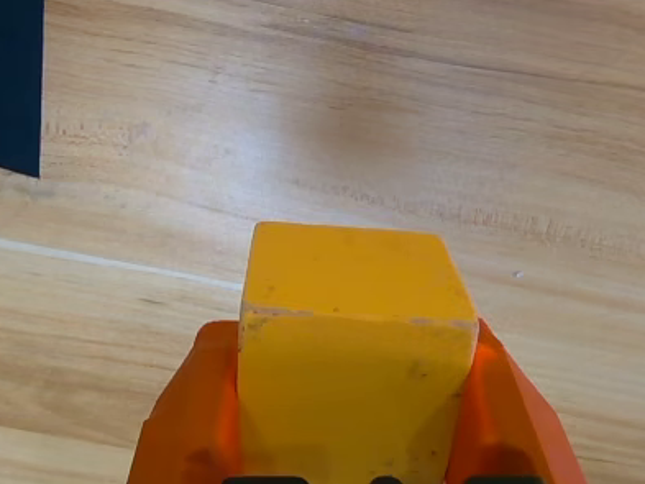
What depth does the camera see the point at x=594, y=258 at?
approx. 25.0 cm
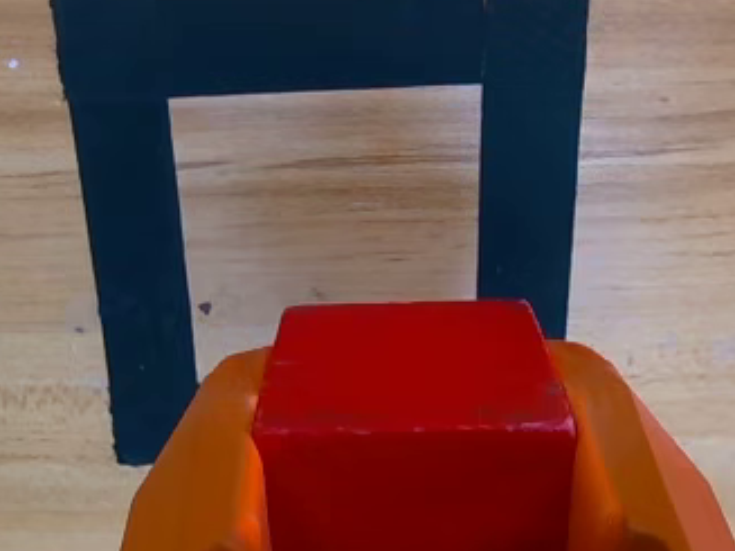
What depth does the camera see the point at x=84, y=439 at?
approx. 20.1 cm
